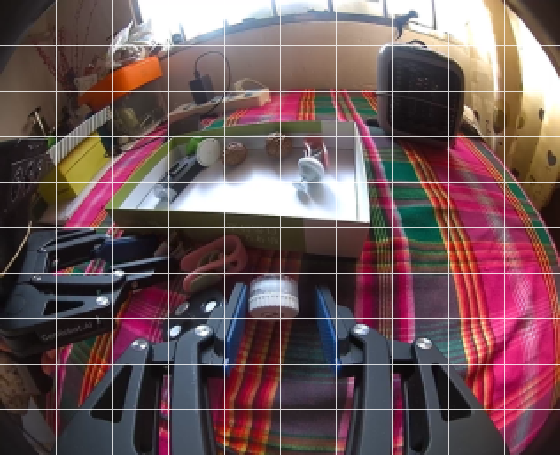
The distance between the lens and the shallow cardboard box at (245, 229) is 5in.
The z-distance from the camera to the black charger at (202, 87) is 15in.
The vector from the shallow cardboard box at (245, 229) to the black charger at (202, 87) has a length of 17in.
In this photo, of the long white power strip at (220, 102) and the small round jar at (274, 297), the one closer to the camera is the small round jar.
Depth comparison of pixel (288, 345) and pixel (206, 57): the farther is pixel (206, 57).
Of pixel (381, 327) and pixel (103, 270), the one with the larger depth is pixel (103, 270).
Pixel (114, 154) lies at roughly 16in from the camera.
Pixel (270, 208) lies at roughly 7in from the camera.
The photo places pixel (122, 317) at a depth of 5in.
